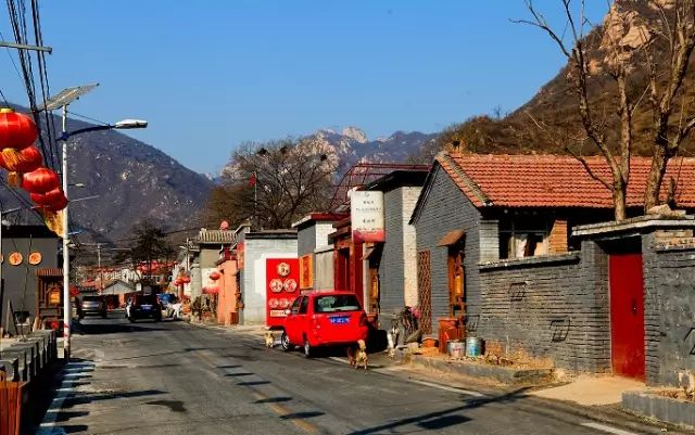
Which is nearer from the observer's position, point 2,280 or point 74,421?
point 74,421

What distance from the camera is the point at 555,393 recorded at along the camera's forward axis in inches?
572

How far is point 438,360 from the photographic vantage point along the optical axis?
19594mm

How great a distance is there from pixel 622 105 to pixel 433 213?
273 inches

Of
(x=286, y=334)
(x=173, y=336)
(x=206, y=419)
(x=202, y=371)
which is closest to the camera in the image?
(x=206, y=419)

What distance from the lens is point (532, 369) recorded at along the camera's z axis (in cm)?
1636

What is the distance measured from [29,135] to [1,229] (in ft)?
94.6

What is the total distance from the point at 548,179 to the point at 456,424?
13.2m

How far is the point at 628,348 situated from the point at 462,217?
856 cm

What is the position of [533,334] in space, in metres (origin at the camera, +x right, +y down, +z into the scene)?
(3.74, 2.36, 17.80)

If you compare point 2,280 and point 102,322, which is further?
point 102,322

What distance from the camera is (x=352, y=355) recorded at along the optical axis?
73.9 feet

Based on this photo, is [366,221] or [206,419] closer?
[206,419]

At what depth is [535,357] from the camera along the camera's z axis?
1758cm

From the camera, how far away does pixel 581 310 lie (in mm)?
15930

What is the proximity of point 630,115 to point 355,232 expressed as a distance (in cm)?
1141

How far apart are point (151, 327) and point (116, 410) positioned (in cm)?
3868

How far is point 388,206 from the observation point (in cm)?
2961

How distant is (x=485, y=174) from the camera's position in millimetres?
23219

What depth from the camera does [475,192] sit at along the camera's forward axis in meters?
22.1

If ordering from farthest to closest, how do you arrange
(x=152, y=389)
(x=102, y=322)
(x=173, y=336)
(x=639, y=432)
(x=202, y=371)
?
(x=102, y=322), (x=173, y=336), (x=202, y=371), (x=152, y=389), (x=639, y=432)

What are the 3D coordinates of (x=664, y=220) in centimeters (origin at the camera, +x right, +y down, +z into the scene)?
(489, 5, 1367)

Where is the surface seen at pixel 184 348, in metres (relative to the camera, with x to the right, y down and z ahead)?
(-5.51, 4.43, 29.84)
